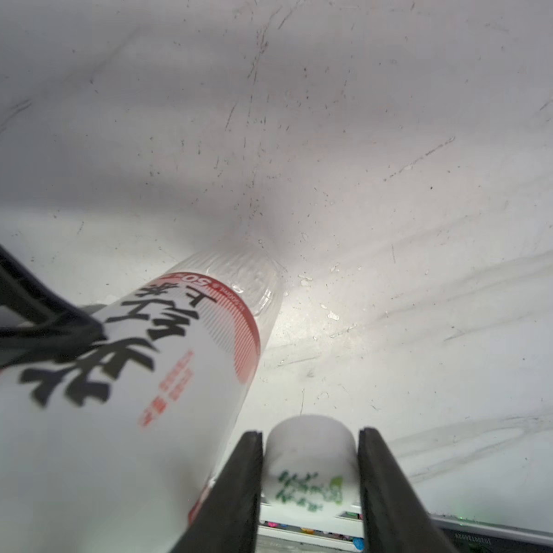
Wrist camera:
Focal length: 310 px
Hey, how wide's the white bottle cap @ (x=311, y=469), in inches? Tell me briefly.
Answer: For the white bottle cap @ (x=311, y=469), the width is 1 inch.
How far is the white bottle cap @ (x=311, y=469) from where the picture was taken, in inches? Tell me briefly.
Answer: Measured from the camera, the white bottle cap @ (x=311, y=469) is 3 inches away.
